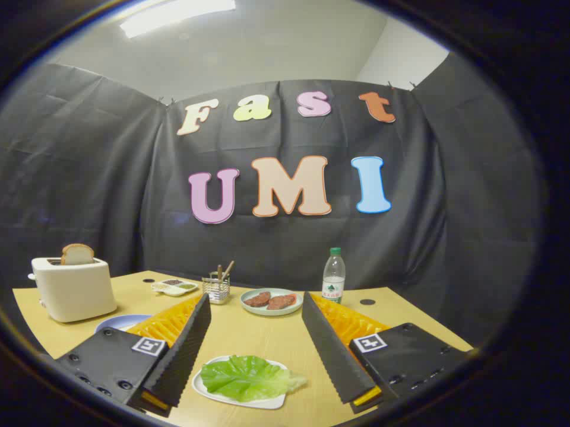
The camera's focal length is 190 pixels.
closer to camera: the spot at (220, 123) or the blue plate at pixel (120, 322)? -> the blue plate at pixel (120, 322)
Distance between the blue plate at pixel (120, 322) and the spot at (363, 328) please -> about 52.9 cm
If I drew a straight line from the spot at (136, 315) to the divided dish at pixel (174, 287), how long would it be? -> about 33.7 cm
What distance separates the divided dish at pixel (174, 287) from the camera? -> about 64.6 cm
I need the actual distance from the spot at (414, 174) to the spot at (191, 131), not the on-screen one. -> about 140.6 cm
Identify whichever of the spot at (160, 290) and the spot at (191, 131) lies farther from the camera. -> the spot at (191, 131)
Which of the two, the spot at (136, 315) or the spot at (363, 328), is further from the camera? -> the spot at (136, 315)
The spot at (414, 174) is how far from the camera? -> about 83.6 cm
